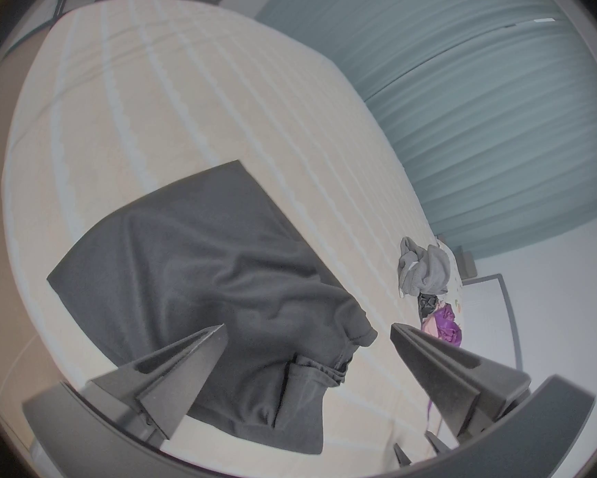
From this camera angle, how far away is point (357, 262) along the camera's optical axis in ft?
1.03

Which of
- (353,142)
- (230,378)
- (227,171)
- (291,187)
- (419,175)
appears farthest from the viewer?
(419,175)

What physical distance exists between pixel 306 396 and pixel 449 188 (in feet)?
5.46

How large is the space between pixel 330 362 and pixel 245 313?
125mm

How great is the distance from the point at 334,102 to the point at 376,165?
0.894ft

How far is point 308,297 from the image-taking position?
20.1 centimetres

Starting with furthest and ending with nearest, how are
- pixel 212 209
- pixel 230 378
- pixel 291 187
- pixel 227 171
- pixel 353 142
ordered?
pixel 353 142 > pixel 291 187 > pixel 227 171 > pixel 212 209 > pixel 230 378

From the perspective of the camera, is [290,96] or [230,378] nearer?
[230,378]

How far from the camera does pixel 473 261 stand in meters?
1.18

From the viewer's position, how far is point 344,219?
12.75 inches

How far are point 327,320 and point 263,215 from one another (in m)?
0.15

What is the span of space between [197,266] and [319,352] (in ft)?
0.53

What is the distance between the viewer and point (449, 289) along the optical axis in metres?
0.74

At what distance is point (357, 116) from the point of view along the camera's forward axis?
2.217ft

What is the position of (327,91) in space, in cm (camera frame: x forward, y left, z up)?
(53.0, -9.8, 53.7)

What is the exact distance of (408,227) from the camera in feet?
2.04

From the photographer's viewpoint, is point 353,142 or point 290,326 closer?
point 290,326

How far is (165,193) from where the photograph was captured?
0.14m

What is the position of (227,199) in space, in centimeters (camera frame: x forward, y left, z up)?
(17.5, 7.3, 4.0)

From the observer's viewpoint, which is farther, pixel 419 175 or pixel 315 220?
pixel 419 175

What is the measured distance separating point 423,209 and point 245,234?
1668mm

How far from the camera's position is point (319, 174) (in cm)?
31.5

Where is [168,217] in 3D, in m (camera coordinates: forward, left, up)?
(0.135, 0.112, 0.019)
